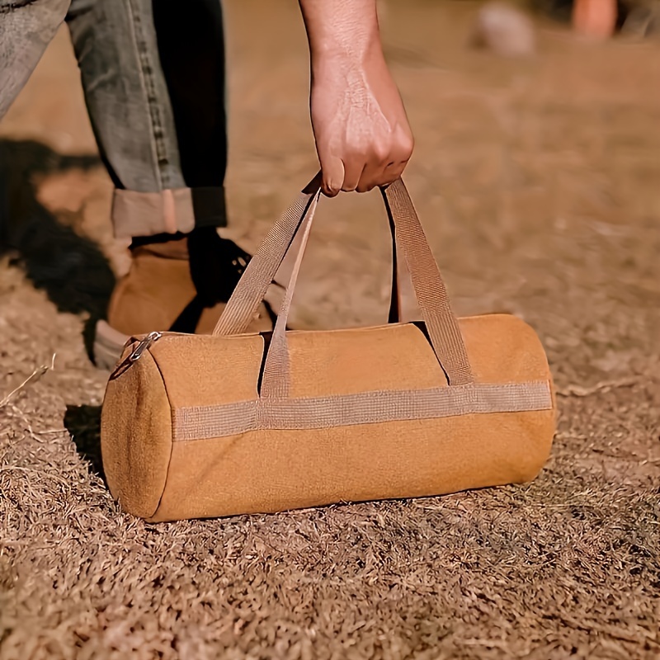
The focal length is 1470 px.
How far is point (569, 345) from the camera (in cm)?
191.5
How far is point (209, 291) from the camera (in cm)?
169.5
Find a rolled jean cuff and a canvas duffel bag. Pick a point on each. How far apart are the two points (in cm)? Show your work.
Rolled jean cuff: at (167, 211), depth ≈ 167.7 cm
Canvas duffel bag: at (326, 398), depth ≈ 137.8 cm
Difference across the image ≈ 27.1 cm
Depth difference = 167.7 - 137.8 = 29.9 cm
Distance = sqrt(difference across the image^2 + depth difference^2) = sqrt(27.1^2 + 29.9^2) = 40.4 cm
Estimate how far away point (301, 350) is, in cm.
140.7
